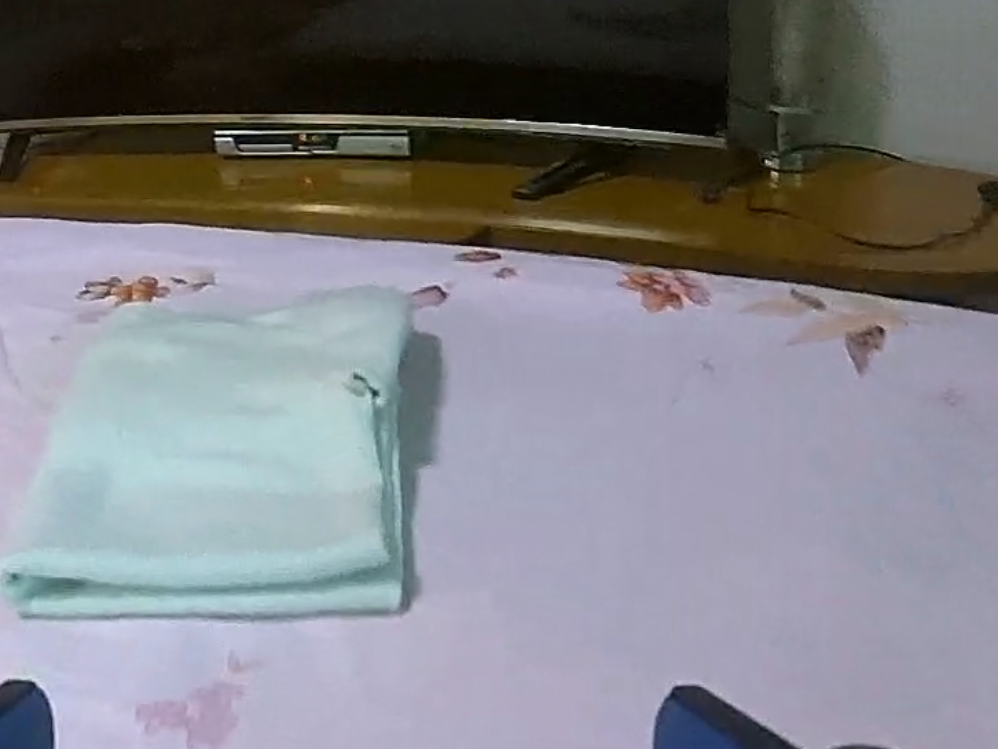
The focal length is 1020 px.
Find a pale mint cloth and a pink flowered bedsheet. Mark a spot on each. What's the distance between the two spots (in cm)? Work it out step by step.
Pale mint cloth: at (219, 467), depth ≈ 50.9 cm
Pink flowered bedsheet: at (990, 549), depth ≈ 43.8 cm
Offset in the image plane ≈ 38.9 cm
Depth offset = 50.9 - 43.8 = 7.1 cm
Distance = √(offset in the image plane² + depth offset²) = √(38.9² + 7.1²) = 39.5 cm
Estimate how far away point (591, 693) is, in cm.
39.6
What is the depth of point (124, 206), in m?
1.26
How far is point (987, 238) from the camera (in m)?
0.99
